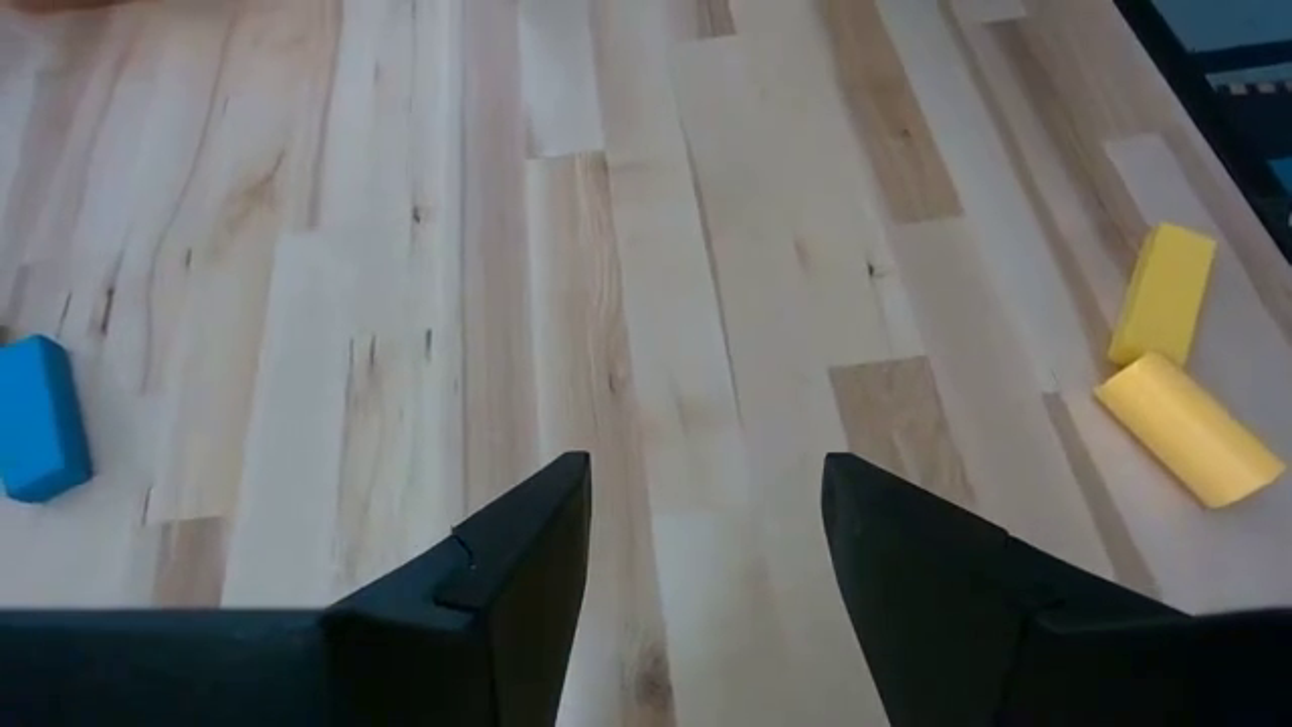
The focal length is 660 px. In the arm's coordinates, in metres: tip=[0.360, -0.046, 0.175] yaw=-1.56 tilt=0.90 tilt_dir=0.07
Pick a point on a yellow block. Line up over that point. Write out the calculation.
Yellow block: at (1204, 445)
Going straight down, the gripper lands at: (713, 644)
Gap right in the picture ≈ 0.189 m
Gap up in the picture ≈ 0.064 m
Picture right, in the arm's axes = (cos(yaw), sin(yaw)) = (cos(-1.56), sin(-1.56)) = (0.011, -1.000)
Picture up, in the arm's axes = (-sin(yaw), cos(yaw)) = (1.000, 0.011)
Move = gap right * picture right + gap up * picture up = 0.189 * (0.011, -1.000) + 0.064 * (1.000, 0.011) = (0.066, -0.188) m
Target = tip + move = (0.360, -0.046) + (0.066, -0.188) = (0.426, -0.234) m
Distance to move = sqrt(0.066^2 + (-0.188)^2) = 0.199 m
Already lined up (within 0.02 m)? 0.199 >= 0.02, so no
